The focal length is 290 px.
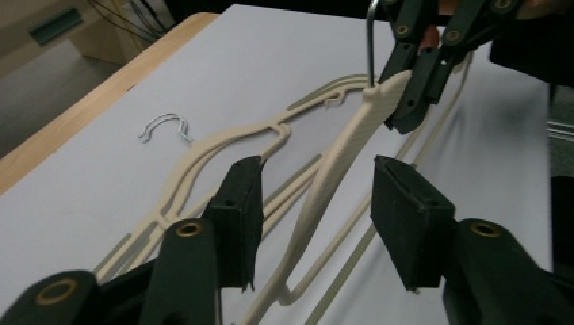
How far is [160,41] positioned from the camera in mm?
539

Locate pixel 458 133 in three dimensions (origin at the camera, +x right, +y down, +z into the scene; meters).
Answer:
(0.174, -0.030, 0.298)

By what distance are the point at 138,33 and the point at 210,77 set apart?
1427mm

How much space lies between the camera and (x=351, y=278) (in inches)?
8.80

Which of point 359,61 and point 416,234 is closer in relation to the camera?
point 416,234

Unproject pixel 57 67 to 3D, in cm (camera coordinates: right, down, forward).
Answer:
(-137.5, -57.1, 174.1)

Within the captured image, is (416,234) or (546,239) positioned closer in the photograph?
(416,234)

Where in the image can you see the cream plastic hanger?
(339, 168)

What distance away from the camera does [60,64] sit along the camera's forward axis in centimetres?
175.9

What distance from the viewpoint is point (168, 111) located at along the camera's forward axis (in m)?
0.377

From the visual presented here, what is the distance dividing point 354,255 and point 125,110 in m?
0.342

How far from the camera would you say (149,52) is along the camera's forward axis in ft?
1.705

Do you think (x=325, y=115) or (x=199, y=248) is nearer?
(x=199, y=248)

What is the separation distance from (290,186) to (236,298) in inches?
4.24

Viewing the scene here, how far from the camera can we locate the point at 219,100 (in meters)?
0.377

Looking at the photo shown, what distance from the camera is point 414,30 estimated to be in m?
0.160

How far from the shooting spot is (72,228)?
28.3 cm

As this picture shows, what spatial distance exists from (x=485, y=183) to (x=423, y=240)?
0.236 m
